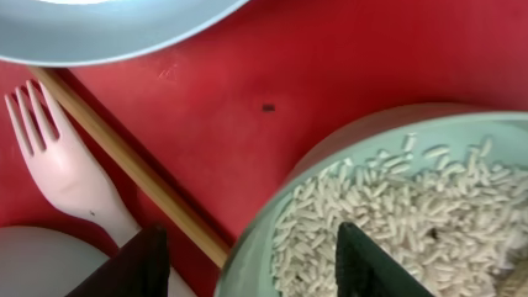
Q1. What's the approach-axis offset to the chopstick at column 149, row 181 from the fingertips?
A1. Measured along the approach axis, the fingertips are short of the chopstick at column 149, row 181 by 4.0 centimeters.

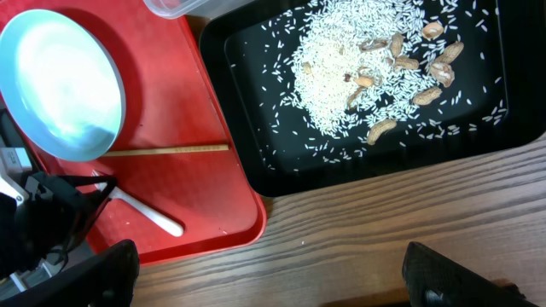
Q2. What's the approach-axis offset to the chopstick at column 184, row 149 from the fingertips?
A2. Measured along the approach axis, the fingertips are short of the chopstick at column 184, row 149 by 24.5 centimeters.

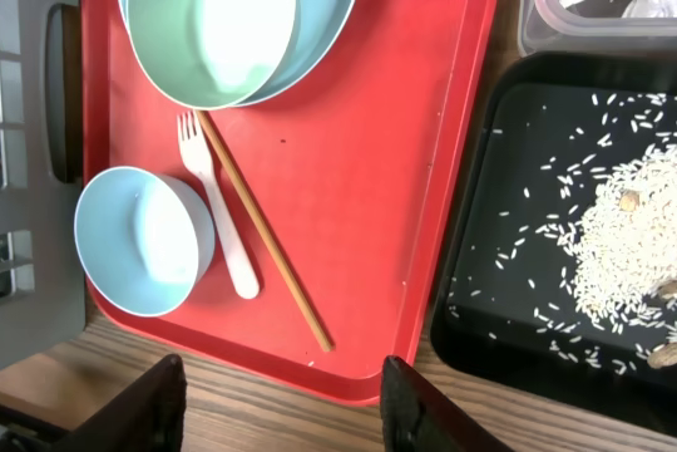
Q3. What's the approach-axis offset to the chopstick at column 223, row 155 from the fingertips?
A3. Measured along the approach axis, the fingertips are short of the chopstick at column 223, row 155 by 23.5 centimeters.

